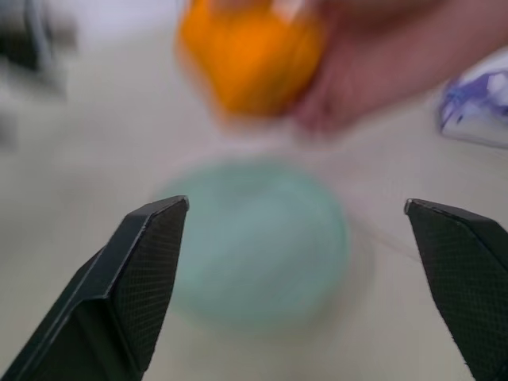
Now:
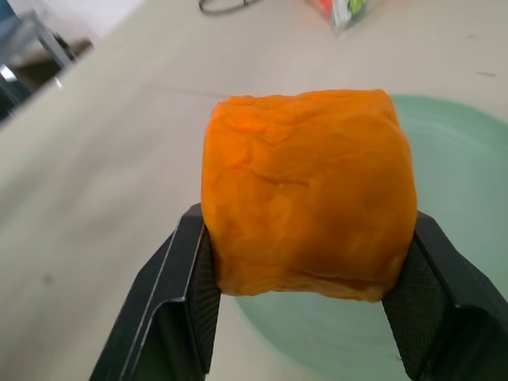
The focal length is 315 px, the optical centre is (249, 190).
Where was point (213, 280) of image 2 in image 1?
on the gripper
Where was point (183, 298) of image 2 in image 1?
on the gripper
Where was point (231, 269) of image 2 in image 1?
moved
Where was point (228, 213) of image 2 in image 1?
moved
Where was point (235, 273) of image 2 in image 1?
moved
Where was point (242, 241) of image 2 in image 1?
moved
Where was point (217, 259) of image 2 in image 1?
moved
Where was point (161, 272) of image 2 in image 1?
on the gripper
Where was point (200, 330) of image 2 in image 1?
on the gripper
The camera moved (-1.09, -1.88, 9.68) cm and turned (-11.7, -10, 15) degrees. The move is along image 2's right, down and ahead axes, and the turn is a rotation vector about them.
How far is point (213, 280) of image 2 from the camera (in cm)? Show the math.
In image 1: it moves with the camera, so can't triangulate
Estimated depth ≈ 7.4 cm
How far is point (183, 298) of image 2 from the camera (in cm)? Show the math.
In image 1: it moves with the camera, so can't triangulate
Estimated depth ≈ 5.8 cm
